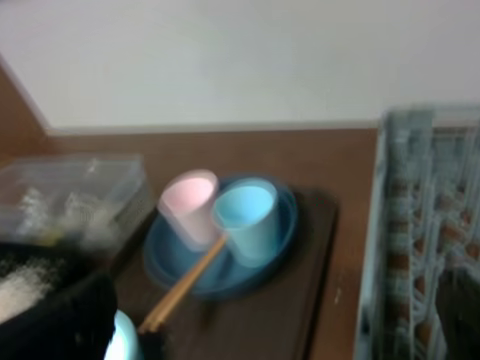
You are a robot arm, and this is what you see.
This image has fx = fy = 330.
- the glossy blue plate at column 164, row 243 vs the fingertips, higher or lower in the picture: higher
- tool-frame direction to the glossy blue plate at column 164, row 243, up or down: down
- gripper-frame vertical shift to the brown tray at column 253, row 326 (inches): 8.9 down
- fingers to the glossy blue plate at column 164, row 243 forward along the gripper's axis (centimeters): 30.0
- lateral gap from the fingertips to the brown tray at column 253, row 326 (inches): 0.7 left
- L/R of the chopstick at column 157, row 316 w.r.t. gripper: left
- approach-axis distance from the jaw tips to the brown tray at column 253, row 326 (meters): 0.185
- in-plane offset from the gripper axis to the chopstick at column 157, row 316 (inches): 4.3 left, then 7.1 down
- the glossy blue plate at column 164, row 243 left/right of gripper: left
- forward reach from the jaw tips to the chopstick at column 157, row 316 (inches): 6.1
